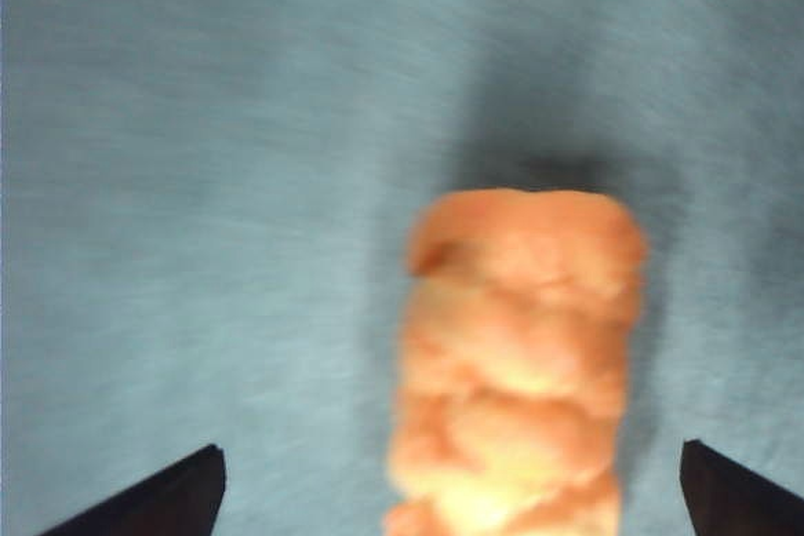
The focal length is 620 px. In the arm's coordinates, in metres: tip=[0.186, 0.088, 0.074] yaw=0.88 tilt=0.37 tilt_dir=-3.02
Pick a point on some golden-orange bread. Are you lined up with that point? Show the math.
Golden-orange bread: at (521, 312)
Going straight down, the gripper lands at: (467, 449)
Error right in the image ≈ 0.011 m
Error up in the image ≈ 0.030 m
Image right, in the arm's axes = (cos(yaw), sin(yaw)) = (cos(0.88), sin(0.88)) = (0.637, 0.771)
Image up, in the arm's axes = (-sin(yaw), cos(yaw)) = (-0.771, 0.637)
Move = error right * image right + error up * image up = 0.011 * (0.637, 0.771) + 0.030 * (-0.771, 0.637) = (-0.016, 0.028) m
New position = tip + move = (0.186, 0.088) + (-0.016, 0.028) = (0.170, 0.116) m
Length of the move = sqrt((-0.016)^2 + 0.028^2) = 0.032 m
Lined up (within 0.02 m)? 0.032 >= 0.02, so no
